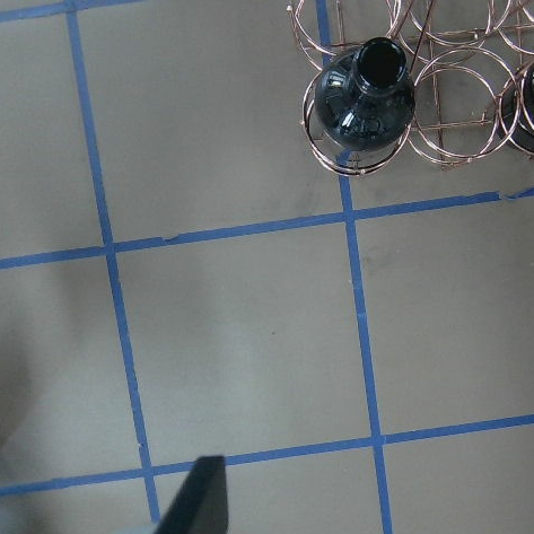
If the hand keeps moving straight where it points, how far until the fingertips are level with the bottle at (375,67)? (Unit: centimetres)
12.7 centimetres
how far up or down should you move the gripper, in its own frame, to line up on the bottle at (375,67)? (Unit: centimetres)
14.9 centimetres up
